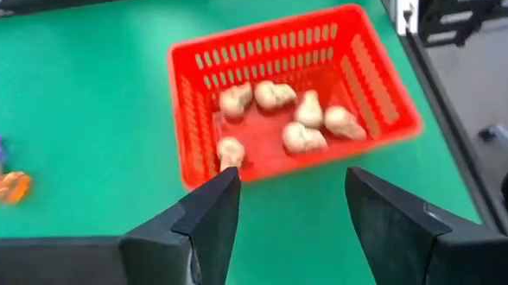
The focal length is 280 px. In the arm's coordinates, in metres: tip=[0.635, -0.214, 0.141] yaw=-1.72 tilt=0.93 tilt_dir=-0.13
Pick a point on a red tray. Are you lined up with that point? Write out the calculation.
Red tray: pixel (314, 51)
Where the gripper would land if lowered vertically: (285, 242)
Error right in the picture ≈ 0.029 m
Error up in the picture ≈ 0.143 m
Picture right, in the arm's axes = (cos(yaw), sin(yaw)) = (cos(-1.72), sin(-1.72)) = (-0.149, -0.989)
Picture up, in the arm's axes = (-sin(yaw), cos(yaw)) = (0.989, -0.149)
Move = error right · picture right + error up · picture up = 0.029 · (-0.149, -0.989) + 0.143 · (0.989, -0.149) = (0.137, -0.050) m
New position = tip + move = (0.635, -0.214) + (0.137, -0.050) = (0.772, -0.264) m
Length of the move = √(0.137² + (-0.050)²) = 0.146 m
Lined up (within 0.02 m)? 0.146 ≥ 0.02, so no
